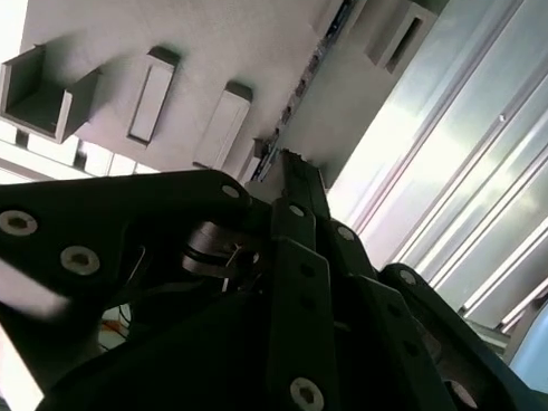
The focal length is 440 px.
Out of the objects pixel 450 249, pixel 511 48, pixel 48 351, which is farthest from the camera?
pixel 450 249

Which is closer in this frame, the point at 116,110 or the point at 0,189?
the point at 0,189

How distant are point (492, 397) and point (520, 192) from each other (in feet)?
0.806

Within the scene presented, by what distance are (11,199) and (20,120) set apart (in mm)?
188

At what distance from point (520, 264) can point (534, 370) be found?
81 millimetres

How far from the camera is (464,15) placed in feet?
0.809

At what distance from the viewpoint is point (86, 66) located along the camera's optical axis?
25.9 cm

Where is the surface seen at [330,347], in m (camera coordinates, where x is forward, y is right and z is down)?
(0.079, 0.010, 0.025)

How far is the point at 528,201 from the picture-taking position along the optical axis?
0.308 metres

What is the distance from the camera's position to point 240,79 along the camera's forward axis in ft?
0.857

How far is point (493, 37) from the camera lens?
253mm

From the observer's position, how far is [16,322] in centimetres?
7.2

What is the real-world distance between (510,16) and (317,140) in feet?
0.413

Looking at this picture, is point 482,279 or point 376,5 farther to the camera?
point 482,279

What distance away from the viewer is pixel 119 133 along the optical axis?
0.921ft

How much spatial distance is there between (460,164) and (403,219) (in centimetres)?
5.3

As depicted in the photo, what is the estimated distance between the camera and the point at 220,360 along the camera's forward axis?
0.240 ft

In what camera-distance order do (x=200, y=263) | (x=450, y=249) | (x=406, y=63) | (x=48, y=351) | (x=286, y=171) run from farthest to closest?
(x=450, y=249) → (x=406, y=63) → (x=286, y=171) → (x=200, y=263) → (x=48, y=351)

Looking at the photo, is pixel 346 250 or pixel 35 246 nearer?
pixel 35 246

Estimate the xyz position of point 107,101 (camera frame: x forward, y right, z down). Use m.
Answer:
(0.269, -0.102, -0.064)

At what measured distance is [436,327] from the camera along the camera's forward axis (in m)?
0.112

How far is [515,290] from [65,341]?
0.360m

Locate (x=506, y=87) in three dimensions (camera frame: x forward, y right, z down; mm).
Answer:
(268, 139, -70)
